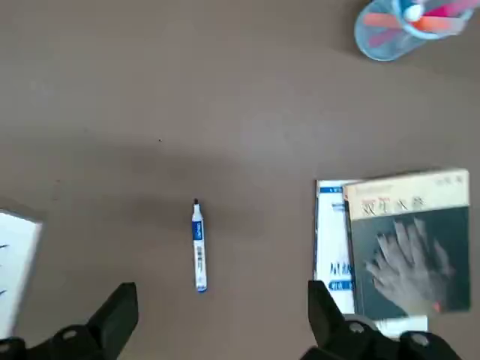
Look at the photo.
Operator: how much distance between gripper fingers and the marker at (197, 219)
In centimetres, please. Digits only.
Robot: 25.8
